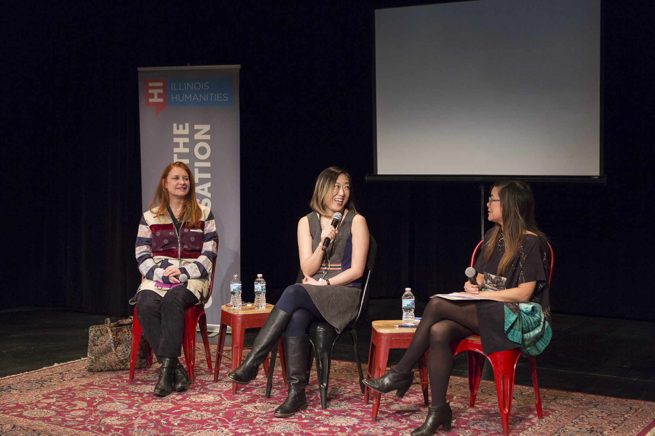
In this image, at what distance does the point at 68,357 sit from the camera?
4234 millimetres

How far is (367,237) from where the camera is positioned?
3.38 m

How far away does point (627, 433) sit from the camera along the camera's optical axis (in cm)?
274

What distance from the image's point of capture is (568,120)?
4523mm

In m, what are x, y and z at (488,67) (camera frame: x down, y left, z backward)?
(-1.12, -1.19, -4.77)

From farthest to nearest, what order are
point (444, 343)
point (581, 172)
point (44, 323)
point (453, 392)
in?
point (44, 323), point (581, 172), point (453, 392), point (444, 343)

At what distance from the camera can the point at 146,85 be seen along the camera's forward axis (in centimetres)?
490

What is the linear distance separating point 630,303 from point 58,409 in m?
4.60

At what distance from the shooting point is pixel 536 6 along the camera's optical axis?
14.9 ft

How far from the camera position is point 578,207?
565 centimetres

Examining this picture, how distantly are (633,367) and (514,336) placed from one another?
1.73 metres

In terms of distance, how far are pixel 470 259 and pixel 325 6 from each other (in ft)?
9.40

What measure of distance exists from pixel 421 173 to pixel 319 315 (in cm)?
222

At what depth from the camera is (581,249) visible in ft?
18.6

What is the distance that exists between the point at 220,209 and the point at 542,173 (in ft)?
7.77

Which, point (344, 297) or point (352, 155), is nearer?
point (344, 297)

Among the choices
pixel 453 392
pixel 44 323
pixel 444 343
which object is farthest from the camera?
pixel 44 323

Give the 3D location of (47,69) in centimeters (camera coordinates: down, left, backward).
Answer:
(-140, 265, -607)

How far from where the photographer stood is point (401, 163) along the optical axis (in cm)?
514

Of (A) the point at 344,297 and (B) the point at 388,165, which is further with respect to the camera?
(B) the point at 388,165

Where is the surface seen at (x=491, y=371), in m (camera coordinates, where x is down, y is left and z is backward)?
(0.92, -0.99, -3.87)

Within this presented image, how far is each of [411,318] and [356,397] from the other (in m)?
0.54

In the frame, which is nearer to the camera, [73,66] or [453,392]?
[453,392]
